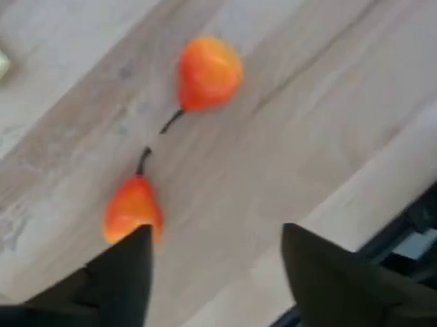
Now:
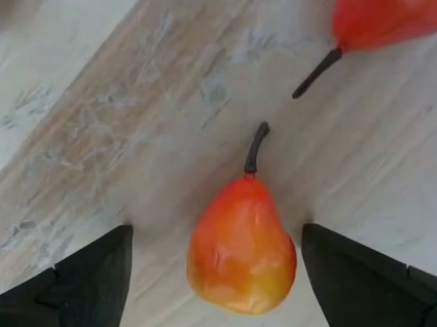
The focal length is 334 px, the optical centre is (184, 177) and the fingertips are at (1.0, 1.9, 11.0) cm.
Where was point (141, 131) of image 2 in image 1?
[79, 149]
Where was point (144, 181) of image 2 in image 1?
[79, 179]
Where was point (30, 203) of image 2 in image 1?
[4, 193]
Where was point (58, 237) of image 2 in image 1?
[20, 217]
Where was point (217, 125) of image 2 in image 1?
[122, 148]
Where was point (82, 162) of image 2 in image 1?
[41, 167]
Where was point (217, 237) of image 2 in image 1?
[120, 210]
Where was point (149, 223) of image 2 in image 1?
[82, 206]
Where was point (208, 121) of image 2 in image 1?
[117, 145]
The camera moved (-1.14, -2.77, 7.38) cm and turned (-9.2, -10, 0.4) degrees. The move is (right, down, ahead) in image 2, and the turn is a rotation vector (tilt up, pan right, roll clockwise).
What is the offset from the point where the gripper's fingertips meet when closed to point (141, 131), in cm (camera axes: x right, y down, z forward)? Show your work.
Same point in image 1: (79, 149)
Lens distortion: small
With the camera's turn undone = (79, 149) rotated by (9.2, 10, -0.4) degrees = (138, 96)
Disparity in y = 96 - 131 = -35 px
Pixels from centre = 96 - 177 = -81 px
Depth = (focal length * move down - pixels from centre * move ahead) / disparity = (334 * (-2.77) - (-81) * 7.38) / (-35) = (-925.18 - (-597.78)) / (-35) = -327.4 / (-35) = 9.4 cm
Right of the camera = (x - centre x) * depth / focal length = (141 - 184) * 9.4 / 334 = -1.2 cm
Down from the camera = (y - centre y) * depth / focal length = (131 - 177) * 9.4 / 334 = -1.3 cm
Offset = (right, down, depth) - fingertips = (-1.2, -1.3, 9.4) - (1.0, 1.9, 11.0) = (-2.2, -3.2, -1.6) cm
Is that point where the fingertips would close? no
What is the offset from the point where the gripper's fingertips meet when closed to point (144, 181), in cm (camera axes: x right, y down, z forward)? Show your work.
Same point in image 1: (79, 179)
Lens distortion: small
With the camera's turn undone = (79, 179) rotated by (9.2, 10, -0.4) degrees = (139, 126)
Disparity in y = 126 - 181 = -55 px
Pixels from centre = 126 - 177 = -51 px
Depth = (focal length * move down - pixels from centre * move ahead) / disparity = (334 * (-2.77) - (-51) * 7.38) / (-55) = (-925.18 - (-376.38)) / (-55) = -548.8 / (-55) = 10.0 cm
Right of the camera = (x - centre x) * depth / focal length = (144 - 184) * 10.0 / 334 = -1.2 cm
Down from the camera = (y - centre y) * depth / focal length = (181 - 177) * 10.0 / 334 = 0.1 cm
Offset = (right, down, depth) - fingertips = (-1.2, 0.1, 10.0) - (1.0, 1.9, 11.0) = (-2.2, -1.8, -1.0) cm
Is that point where the fingertips would close? no
